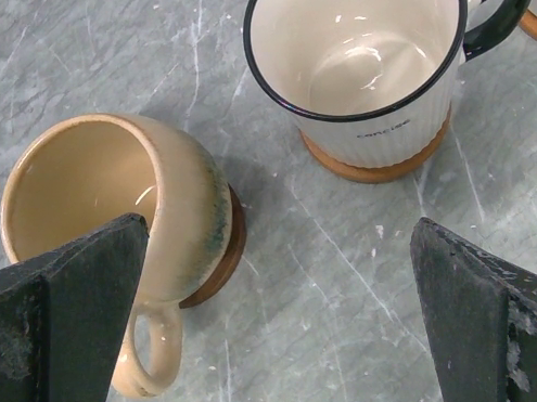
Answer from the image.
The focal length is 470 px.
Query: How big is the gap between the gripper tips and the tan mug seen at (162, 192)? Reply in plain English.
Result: My estimate: 72 mm.
